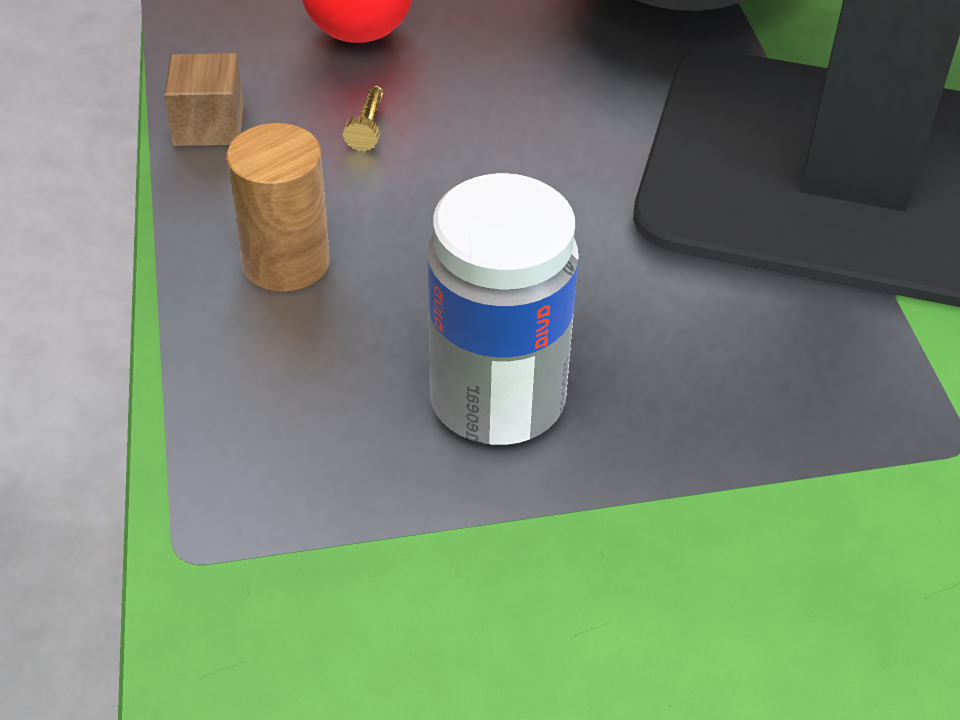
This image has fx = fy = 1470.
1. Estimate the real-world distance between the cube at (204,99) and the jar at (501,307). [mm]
From the cube at (204,99) to the jar at (501,307) it is 271 millimetres.
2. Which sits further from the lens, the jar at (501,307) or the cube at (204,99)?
Between the cube at (204,99) and the jar at (501,307), the one lying at greater depth is the cube.
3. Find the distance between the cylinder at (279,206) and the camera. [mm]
The cylinder at (279,206) lies at roughly 688 millimetres from the camera.
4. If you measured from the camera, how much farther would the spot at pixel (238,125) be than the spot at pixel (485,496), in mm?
The extra depth of the spot at pixel (238,125) over the spot at pixel (485,496) is 156 millimetres.
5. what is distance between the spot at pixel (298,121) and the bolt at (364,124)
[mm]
From the spot at pixel (298,121) to the bolt at (364,124) it is 50 millimetres.
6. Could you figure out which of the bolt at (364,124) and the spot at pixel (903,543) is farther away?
Of the bolt at (364,124) and the spot at pixel (903,543), the one with the larger depth is the bolt at (364,124).
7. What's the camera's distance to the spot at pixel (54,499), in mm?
The camera is separated from the spot at pixel (54,499) by 1742 millimetres.
